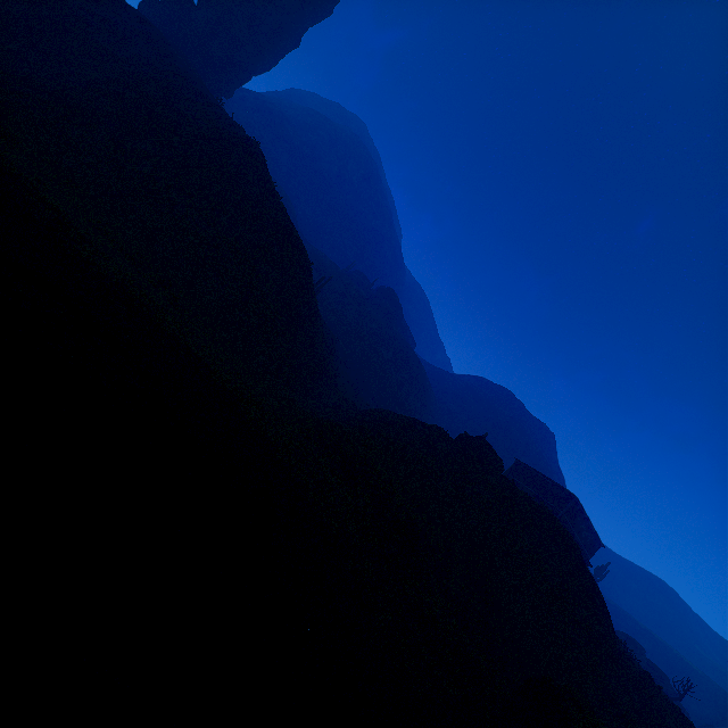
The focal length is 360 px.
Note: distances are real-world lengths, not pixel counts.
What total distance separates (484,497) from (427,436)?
6661 mm

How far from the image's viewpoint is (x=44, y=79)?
21.6 meters

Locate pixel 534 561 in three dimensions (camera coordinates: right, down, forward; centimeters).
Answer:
(982, 1139, 2102)

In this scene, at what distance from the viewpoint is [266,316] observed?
84.9ft

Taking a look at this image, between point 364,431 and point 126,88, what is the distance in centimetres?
2906

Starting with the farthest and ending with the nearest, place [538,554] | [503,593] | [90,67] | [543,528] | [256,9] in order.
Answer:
[256,9]
[90,67]
[543,528]
[538,554]
[503,593]

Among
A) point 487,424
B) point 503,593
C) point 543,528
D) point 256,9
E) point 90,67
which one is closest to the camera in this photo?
point 503,593

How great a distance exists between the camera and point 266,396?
64.9 feet

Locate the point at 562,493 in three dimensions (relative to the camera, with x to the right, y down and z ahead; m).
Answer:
(20.96, 13.63, 38.44)

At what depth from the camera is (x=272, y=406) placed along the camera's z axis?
18.4 metres

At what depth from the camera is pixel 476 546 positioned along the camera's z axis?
779 inches

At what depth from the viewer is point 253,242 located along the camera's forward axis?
2616cm

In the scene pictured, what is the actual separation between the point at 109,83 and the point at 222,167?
8183 mm

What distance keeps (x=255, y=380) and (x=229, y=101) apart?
83.9m

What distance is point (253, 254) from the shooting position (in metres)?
25.9

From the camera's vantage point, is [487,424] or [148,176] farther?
[487,424]

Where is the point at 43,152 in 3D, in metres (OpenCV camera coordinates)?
(-15.15, -9.98, 17.22)

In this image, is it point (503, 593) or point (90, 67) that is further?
point (90, 67)

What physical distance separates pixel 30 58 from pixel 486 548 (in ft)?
132

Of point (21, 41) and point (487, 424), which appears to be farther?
point (487, 424)

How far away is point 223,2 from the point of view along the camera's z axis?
45.3 metres

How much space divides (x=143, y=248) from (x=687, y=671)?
4186 inches

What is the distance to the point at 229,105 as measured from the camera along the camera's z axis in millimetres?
77688
